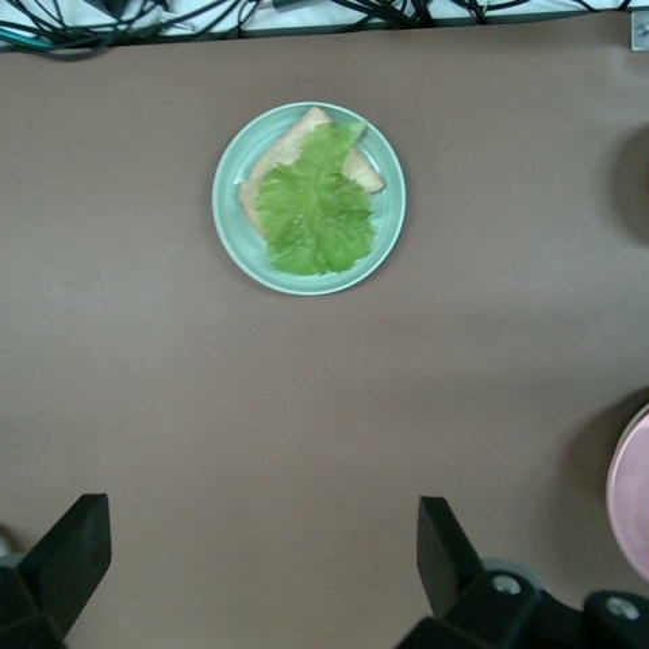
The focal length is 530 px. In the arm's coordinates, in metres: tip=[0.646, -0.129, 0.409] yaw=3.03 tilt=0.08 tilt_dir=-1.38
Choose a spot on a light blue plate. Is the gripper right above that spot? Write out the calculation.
Light blue plate: pixel (242, 242)
Where the gripper would land: (296, 382)
Error right in the picture: about -0.054 m
Error up in the picture: about 0.152 m
Picture right, in the arm's axes = (cos(yaw), sin(yaw)) = (cos(3.03), sin(3.03)) = (-0.994, 0.111)
Picture up, in the arm's axes = (-sin(yaw), cos(yaw)) = (-0.111, -0.994)
Move = error right * picture right + error up * picture up = -0.054 * (-0.994, 0.111) + 0.152 * (-0.111, -0.994) = (0.037, -0.157) m
Goal = tip + move = (0.646, -0.129) + (0.037, -0.157) = (0.683, -0.286) m
Distance to move = sqrt(0.037^2 + (-0.157)^2) = 0.161 m
Lined up (within 0.02 m)? 0.161 >= 0.02, so no
